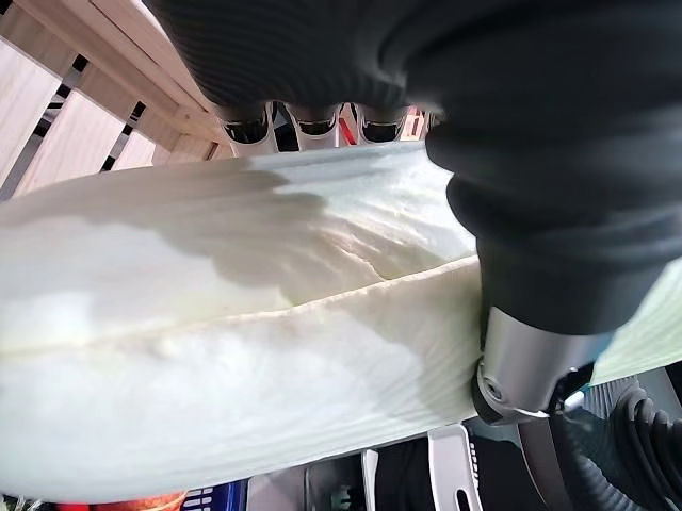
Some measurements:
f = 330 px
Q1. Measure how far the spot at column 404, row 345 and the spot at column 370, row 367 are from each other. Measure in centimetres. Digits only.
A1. 1.1

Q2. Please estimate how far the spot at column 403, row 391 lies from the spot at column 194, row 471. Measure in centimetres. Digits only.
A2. 6.0

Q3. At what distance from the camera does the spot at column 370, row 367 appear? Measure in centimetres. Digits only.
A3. 8.6

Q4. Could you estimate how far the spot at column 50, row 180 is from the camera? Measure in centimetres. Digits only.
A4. 40.3

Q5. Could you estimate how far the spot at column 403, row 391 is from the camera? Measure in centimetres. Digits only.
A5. 9.4

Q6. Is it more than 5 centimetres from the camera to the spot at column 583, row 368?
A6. Yes

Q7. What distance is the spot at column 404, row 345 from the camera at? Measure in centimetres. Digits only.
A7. 8.7

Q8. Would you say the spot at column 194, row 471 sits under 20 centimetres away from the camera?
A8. Yes

